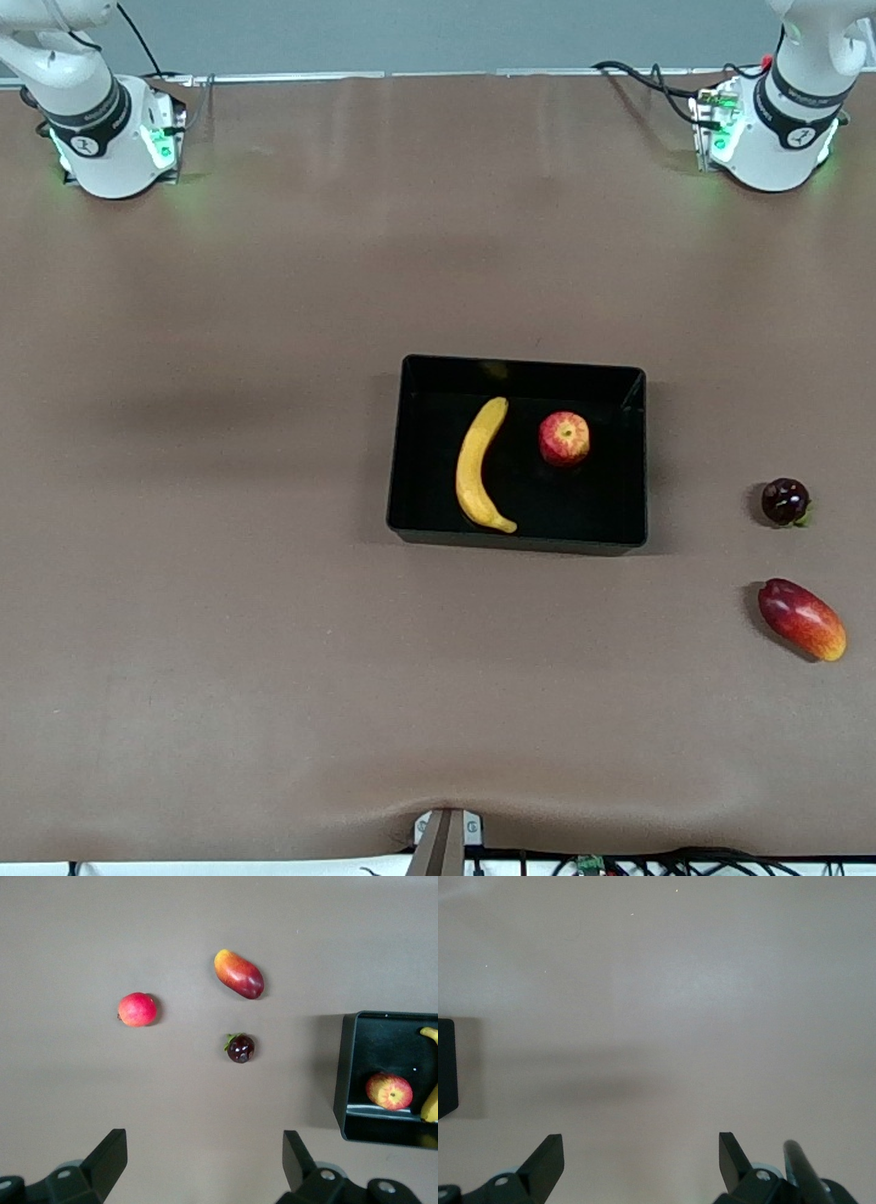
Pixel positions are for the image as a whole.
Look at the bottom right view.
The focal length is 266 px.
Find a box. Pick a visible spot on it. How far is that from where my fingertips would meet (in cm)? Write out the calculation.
Where the fingertips would meet: at (641, 1137), depth ≈ 16.4 cm
Box: at (445, 1068), depth ≈ 59.5 cm
Forward = object depth - fingertip depth = 59.5 - 16.4 = 43.1 cm
Right of the fingertips ≈ -47.2 cm
Down from the fingertips ≈ 0.2 cm
Straight-line distance = √(forward² + right² + down²) = √(43.1² + (-47.2)² + 0.2²) = 63.9 cm
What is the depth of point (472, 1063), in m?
0.64
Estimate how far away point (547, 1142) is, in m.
0.14
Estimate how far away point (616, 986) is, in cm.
61.6
